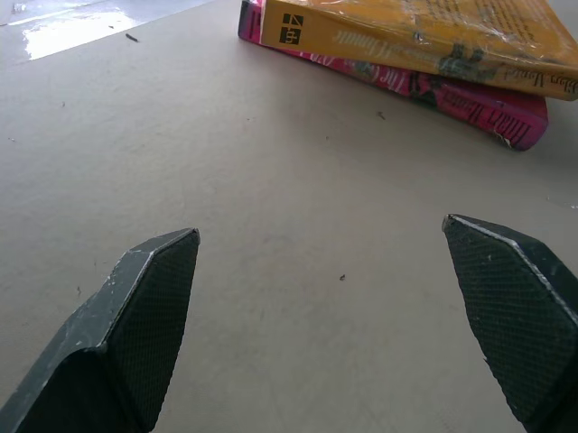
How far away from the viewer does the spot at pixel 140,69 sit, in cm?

Maybe 21.2 centimetres.

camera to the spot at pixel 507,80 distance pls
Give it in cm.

The depth is 22.4 centimetres.

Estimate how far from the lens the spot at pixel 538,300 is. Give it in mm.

Approximately 64 millimetres.

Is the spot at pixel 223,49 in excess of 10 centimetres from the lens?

Yep

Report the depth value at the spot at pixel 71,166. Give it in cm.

The depth is 15.9 centimetres.

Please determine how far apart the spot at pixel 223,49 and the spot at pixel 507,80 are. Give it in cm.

Best guess: 18.7 centimetres.

